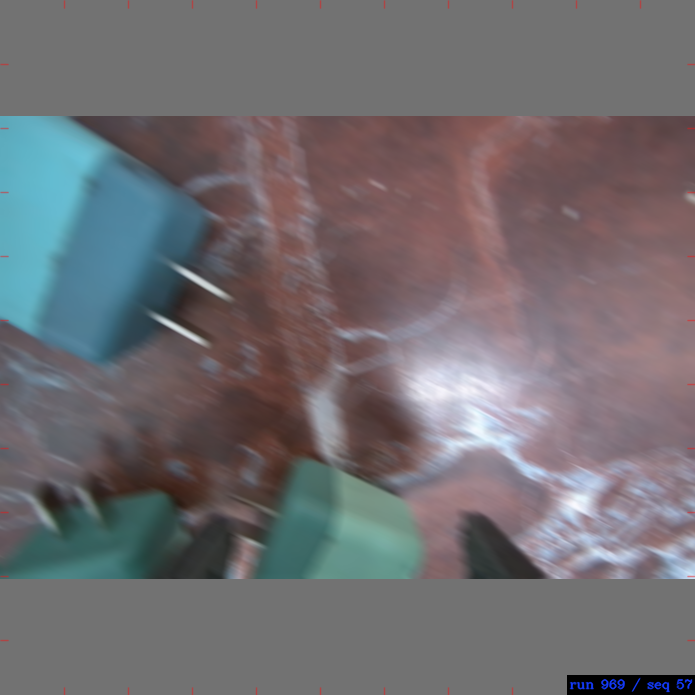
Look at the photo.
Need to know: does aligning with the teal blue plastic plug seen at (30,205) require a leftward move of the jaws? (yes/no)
Yes.
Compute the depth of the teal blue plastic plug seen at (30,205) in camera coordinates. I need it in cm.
It's 5.7 cm away.
